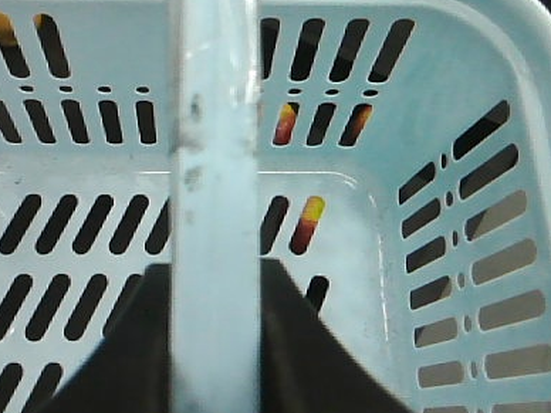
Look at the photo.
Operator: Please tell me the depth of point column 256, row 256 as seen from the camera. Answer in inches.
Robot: 3.9 inches
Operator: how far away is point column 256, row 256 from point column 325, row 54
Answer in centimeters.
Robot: 20.1 centimeters
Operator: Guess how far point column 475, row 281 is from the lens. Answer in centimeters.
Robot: 29.2 centimeters
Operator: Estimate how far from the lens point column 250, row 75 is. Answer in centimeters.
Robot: 10.3 centimeters
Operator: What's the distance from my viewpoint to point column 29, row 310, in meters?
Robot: 0.329 meters
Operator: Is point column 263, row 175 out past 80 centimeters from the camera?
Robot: nope
